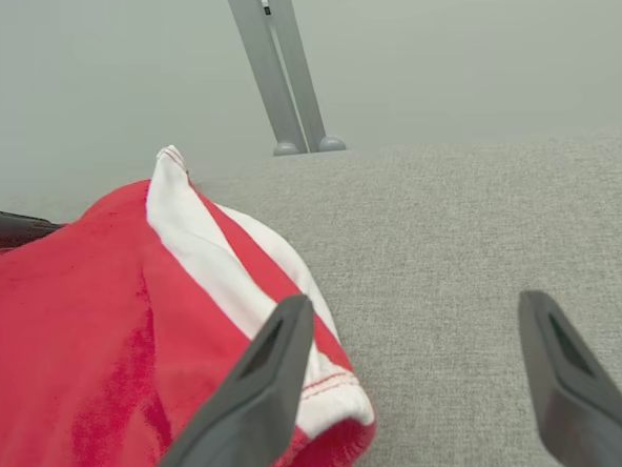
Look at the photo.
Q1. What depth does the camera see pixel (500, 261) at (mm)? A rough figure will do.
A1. about 240 millimetres

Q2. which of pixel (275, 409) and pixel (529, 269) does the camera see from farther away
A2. pixel (529, 269)

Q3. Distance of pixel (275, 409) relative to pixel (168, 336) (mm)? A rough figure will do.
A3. about 124 millimetres

